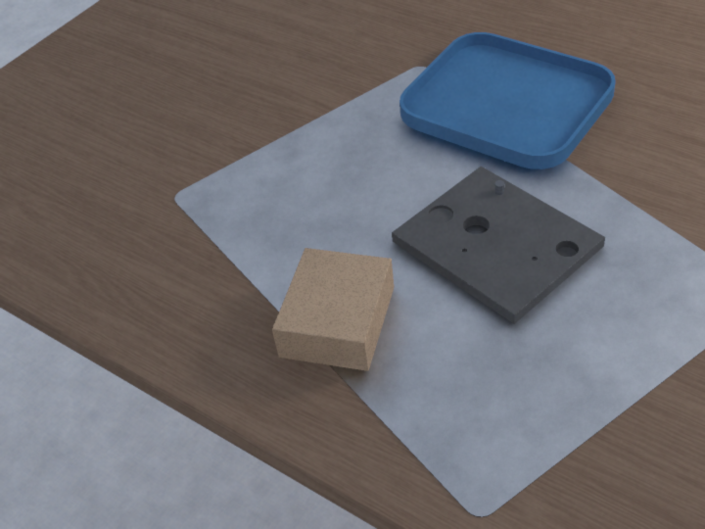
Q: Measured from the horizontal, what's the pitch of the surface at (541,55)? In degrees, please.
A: 87 degrees.
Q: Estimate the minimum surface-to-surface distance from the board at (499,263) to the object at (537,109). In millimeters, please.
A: 34 mm.
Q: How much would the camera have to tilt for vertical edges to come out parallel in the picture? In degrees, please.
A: 46 degrees.
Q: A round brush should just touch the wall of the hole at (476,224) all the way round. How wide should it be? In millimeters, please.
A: 28 mm.
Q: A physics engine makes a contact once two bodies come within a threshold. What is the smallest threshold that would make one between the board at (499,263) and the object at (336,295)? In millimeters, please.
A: 46 mm.
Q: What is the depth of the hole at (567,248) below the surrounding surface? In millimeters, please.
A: 10 mm.
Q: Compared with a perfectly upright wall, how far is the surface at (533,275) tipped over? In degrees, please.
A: 90 degrees.
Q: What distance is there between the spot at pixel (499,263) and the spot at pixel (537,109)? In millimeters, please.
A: 272 mm.
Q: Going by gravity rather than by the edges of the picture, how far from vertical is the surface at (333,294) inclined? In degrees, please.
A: 90 degrees.
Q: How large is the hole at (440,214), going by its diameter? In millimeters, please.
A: 28 mm.
